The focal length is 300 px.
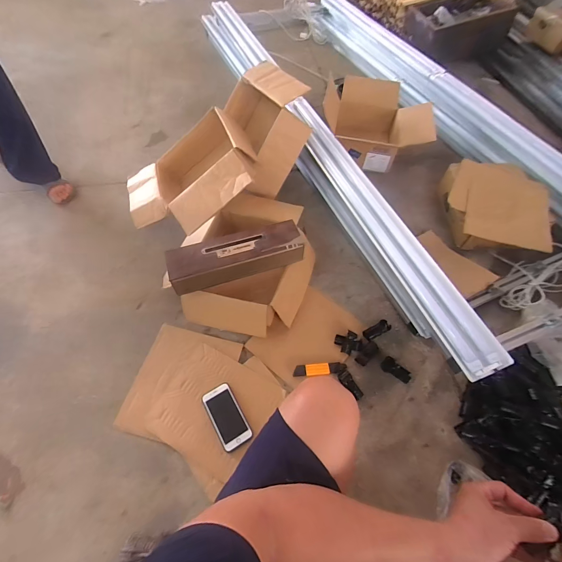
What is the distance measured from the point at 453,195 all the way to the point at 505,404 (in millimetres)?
760

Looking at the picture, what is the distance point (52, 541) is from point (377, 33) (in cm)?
302.8

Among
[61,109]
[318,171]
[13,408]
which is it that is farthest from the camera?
[61,109]

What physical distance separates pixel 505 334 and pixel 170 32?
8.905 feet

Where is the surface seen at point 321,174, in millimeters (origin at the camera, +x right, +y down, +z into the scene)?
(152, -405, 1140)

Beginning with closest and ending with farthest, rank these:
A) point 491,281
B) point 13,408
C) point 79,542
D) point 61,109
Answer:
1. point 79,542
2. point 13,408
3. point 491,281
4. point 61,109

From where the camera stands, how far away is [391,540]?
1.153 ft

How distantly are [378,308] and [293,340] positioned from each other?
0.943 feet

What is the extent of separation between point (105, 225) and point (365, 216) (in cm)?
93.6

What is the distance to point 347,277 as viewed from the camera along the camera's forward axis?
1.045m

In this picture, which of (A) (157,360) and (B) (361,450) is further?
(A) (157,360)

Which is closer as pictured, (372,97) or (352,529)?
(352,529)

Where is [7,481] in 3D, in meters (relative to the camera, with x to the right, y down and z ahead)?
(-0.642, 0.471, 0.708)

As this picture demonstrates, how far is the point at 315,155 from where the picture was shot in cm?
112.0

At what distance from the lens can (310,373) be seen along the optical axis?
0.851m

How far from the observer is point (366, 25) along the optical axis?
7.311 feet

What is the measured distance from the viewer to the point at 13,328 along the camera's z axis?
0.902 metres

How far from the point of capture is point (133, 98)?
168.8 cm

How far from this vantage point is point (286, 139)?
1.071 meters

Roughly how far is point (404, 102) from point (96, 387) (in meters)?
2.183

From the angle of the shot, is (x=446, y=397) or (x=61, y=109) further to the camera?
(x=61, y=109)

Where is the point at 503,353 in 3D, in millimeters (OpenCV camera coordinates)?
(507, 164, 687)

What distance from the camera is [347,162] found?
1043mm
